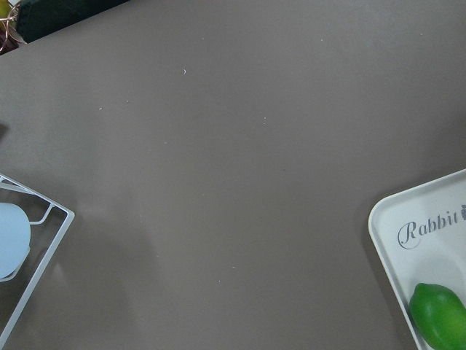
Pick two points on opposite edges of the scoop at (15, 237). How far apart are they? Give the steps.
Real span ≈ 6.4 cm
Edges: (15, 205), (15, 271)
Apparent span = 271 - 205 = 66 px
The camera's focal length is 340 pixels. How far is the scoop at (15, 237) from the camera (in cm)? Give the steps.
Distance from the camera = focal length × real span / apparent span = 340 × 6.4 / 66 = 33.0 cm
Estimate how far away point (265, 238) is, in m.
0.40
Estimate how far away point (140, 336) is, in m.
0.39
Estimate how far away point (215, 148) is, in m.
0.42
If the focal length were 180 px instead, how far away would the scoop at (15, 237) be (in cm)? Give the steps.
Distance from the camera = focal length × real span / apparent span = 180 × 6.4 / 66 = 17.5 cm
